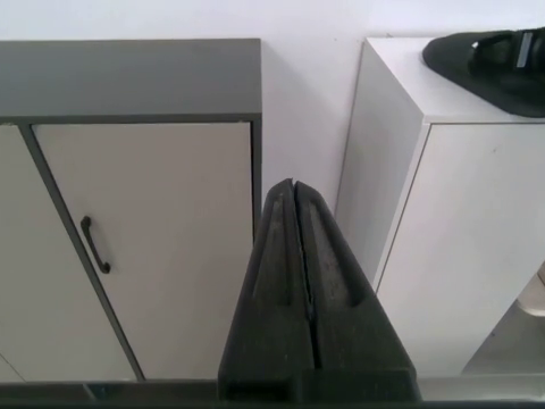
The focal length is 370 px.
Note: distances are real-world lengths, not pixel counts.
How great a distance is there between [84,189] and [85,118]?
0.096 meters

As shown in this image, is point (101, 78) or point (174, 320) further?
point (174, 320)

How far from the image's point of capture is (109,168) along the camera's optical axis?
43.4cm

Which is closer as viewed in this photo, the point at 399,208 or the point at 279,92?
the point at 399,208

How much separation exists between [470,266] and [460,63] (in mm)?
301

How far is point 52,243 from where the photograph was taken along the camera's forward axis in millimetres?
511

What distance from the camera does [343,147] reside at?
743 mm

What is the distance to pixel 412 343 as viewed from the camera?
73.6 centimetres

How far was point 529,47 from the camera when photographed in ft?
1.393

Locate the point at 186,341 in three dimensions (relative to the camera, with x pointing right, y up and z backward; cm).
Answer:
(-15.9, -25.1, -68.0)

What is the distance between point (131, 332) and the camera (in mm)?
659

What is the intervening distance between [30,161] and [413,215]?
479 mm

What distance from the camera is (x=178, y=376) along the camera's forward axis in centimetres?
77.3

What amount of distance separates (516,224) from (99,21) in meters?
0.685

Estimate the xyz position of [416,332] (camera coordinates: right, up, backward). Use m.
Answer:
(0.267, -0.239, -0.705)

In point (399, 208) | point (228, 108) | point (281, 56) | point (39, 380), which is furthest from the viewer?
point (39, 380)

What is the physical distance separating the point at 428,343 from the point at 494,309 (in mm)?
142

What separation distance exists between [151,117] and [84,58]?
0.715 ft

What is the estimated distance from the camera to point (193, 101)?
0.420 meters

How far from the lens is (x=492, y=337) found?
2.902 feet

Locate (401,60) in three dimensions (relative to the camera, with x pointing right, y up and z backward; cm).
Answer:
(18.2, 20.4, -54.1)

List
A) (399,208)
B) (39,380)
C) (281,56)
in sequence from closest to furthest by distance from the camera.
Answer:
(399,208)
(281,56)
(39,380)

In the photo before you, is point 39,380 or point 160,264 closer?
point 160,264
